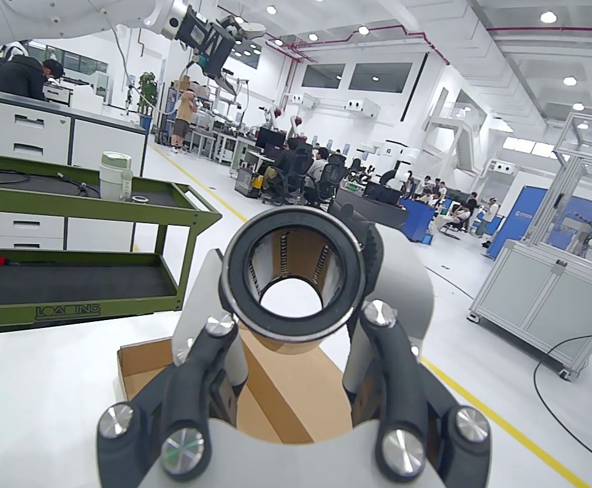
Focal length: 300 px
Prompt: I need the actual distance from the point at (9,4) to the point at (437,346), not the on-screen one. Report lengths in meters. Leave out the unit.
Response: 2.49

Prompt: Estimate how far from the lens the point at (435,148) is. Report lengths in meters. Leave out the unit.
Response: 6.33

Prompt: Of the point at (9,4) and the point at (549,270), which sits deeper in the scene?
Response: point at (549,270)

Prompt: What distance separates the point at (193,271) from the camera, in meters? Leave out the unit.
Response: 2.19

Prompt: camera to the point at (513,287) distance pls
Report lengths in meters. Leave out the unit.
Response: 2.49

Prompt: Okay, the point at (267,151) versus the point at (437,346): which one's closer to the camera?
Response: point at (437,346)

